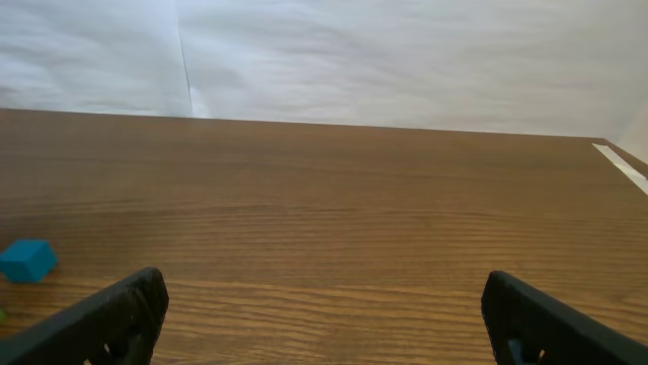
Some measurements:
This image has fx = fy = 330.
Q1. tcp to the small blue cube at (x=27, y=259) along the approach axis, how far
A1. 0.146 meters

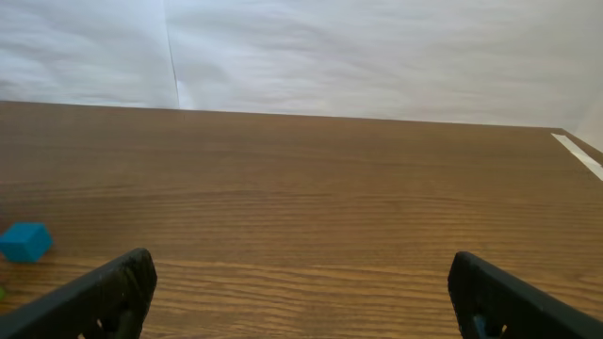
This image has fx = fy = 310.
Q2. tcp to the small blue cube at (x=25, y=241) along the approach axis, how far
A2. 0.145 meters

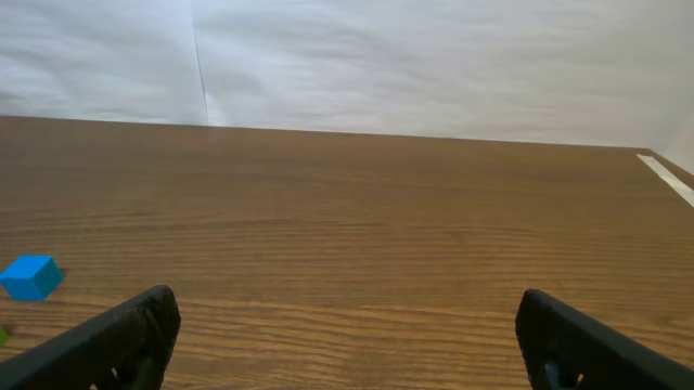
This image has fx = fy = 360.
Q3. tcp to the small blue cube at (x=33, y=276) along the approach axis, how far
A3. 0.147 meters

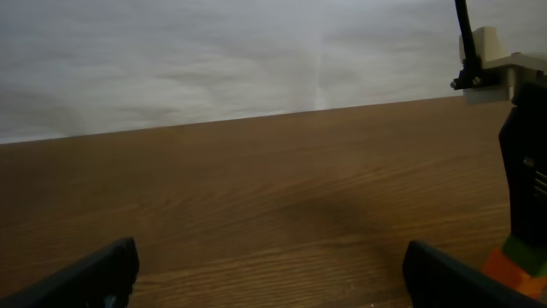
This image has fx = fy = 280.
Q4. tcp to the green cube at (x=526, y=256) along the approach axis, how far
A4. 0.096 meters

